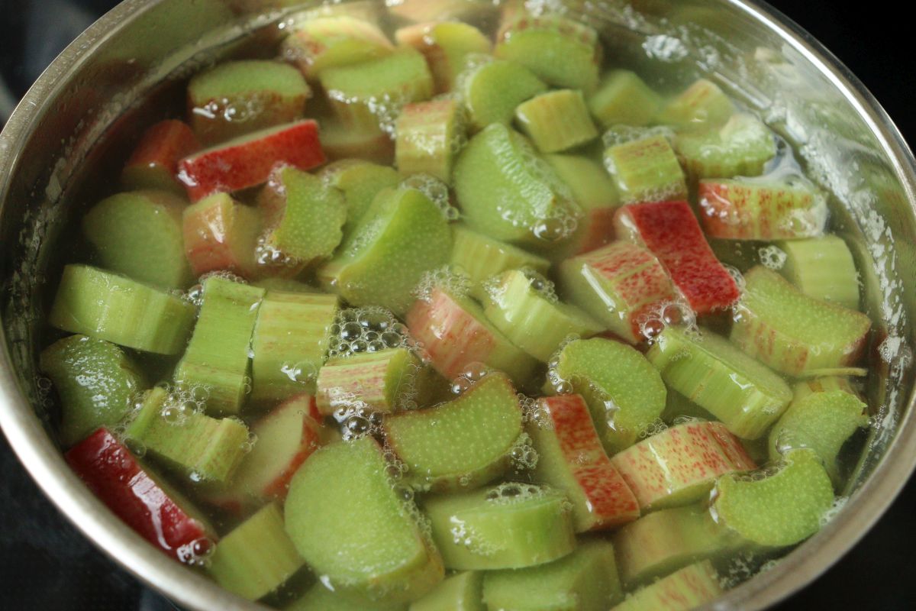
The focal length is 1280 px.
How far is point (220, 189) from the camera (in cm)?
27.5
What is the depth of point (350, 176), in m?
0.28
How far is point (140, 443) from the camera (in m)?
0.24
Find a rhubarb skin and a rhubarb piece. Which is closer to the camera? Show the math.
Rhubarb skin: at (250, 160), depth ≈ 27.7 cm
Rhubarb piece: at (359, 525), depth ≈ 23.1 cm
Depths: 23.1 < 27.7
Closer: rhubarb piece
